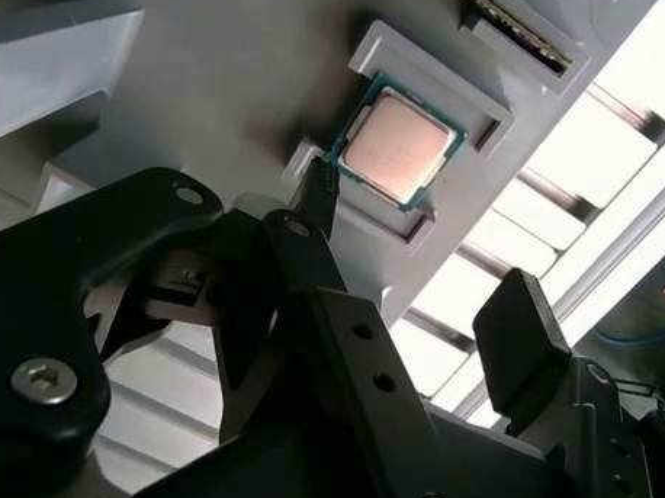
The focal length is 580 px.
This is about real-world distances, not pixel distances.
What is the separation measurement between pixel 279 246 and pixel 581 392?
64 millimetres

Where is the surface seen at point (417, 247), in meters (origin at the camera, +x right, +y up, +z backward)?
(0.033, 0.000, -0.219)

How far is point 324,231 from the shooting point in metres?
0.125

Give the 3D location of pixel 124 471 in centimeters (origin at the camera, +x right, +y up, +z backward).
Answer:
(-11.6, -12.4, -32.1)

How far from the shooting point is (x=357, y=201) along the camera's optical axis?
216mm

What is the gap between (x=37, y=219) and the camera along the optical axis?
91 millimetres

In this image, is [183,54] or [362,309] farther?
[183,54]

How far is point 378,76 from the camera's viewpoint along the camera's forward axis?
0.193 m

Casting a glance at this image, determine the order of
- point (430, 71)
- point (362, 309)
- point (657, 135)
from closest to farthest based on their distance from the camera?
point (362, 309)
point (430, 71)
point (657, 135)

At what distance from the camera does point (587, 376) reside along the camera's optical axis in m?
0.112

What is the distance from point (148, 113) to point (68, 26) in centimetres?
5.5

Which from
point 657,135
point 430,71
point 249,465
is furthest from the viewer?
point 657,135

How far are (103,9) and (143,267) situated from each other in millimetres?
124

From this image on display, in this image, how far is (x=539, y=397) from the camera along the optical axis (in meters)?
0.121

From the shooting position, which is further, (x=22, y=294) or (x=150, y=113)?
(x=150, y=113)

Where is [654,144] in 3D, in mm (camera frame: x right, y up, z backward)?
(122, 40, -211)

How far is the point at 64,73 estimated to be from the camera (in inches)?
6.94

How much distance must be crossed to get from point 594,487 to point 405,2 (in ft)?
0.533

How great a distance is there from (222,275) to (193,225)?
0.039 feet

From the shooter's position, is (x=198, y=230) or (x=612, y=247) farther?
(x=612, y=247)

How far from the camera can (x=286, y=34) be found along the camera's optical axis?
0.201 meters

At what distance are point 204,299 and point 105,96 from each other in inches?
5.39

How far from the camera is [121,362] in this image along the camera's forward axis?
284mm
